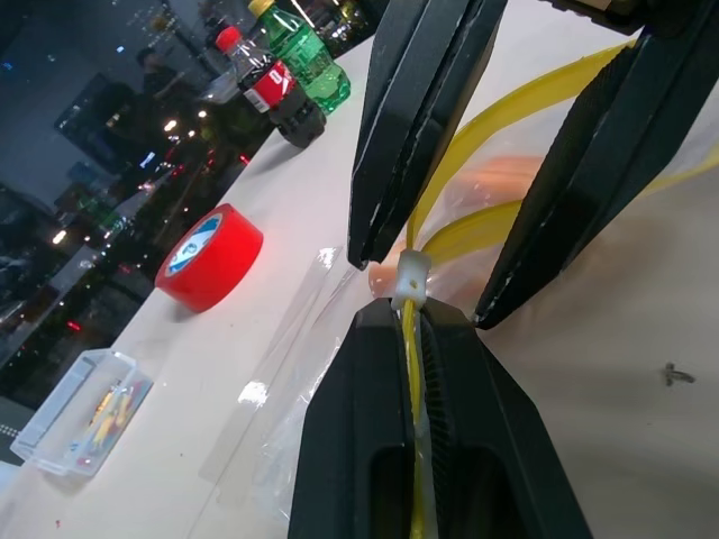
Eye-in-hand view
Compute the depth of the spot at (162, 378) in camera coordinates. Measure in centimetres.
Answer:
About 39.2 centimetres.
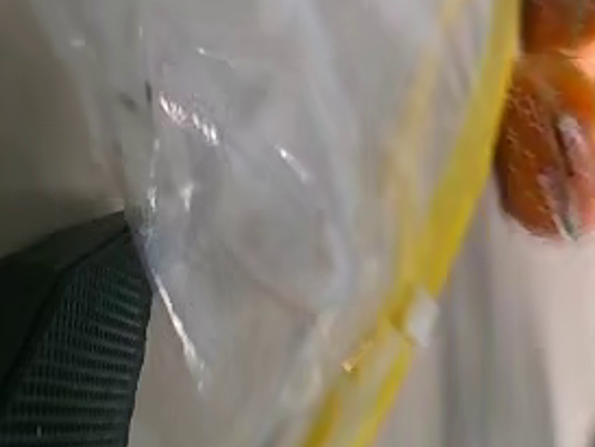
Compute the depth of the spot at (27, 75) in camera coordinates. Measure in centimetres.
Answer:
About 8.7 centimetres.
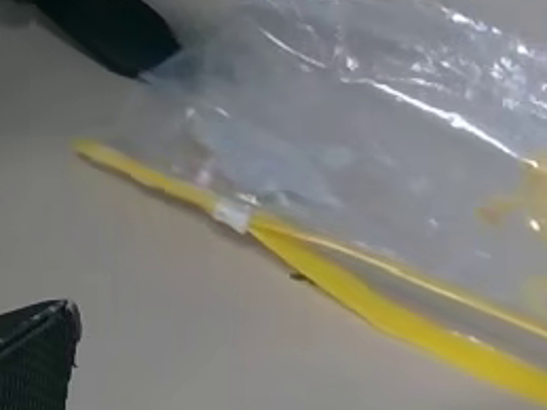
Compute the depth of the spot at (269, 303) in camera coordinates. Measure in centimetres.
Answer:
About 25.2 centimetres.
